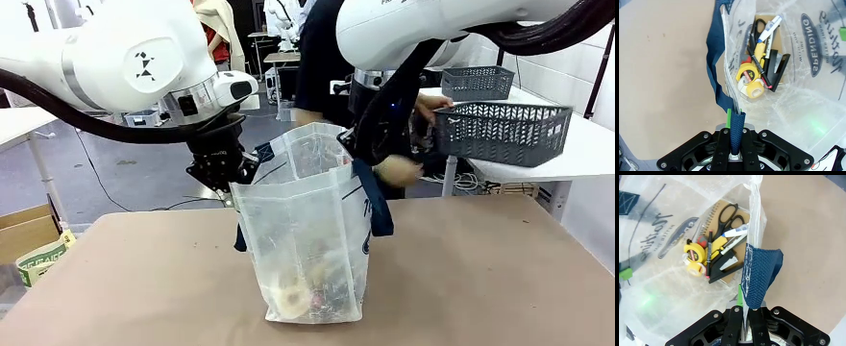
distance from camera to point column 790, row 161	7 centimeters
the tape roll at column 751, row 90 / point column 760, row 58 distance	9 centimeters
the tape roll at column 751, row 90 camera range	34 centimeters
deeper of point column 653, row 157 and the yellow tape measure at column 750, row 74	point column 653, row 157
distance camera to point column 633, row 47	31 centimeters
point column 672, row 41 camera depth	33 centimeters
